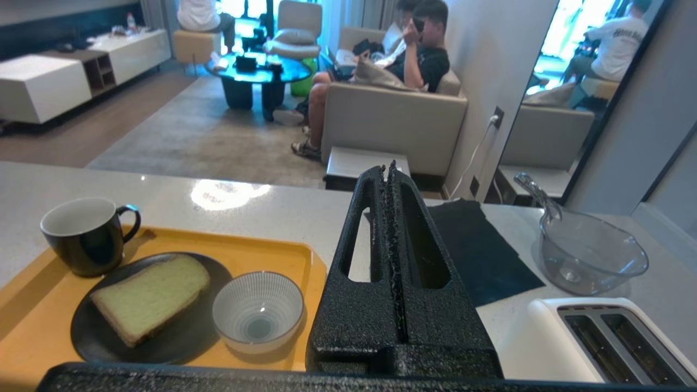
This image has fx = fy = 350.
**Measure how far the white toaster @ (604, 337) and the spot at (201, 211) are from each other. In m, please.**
0.66 meters

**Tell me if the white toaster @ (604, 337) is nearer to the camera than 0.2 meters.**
nope

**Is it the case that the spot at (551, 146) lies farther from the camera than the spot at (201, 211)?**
yep

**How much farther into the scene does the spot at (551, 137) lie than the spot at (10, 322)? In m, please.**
1.80 meters

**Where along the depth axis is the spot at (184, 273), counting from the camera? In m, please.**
0.52 meters

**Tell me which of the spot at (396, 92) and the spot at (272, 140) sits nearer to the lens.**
the spot at (396, 92)

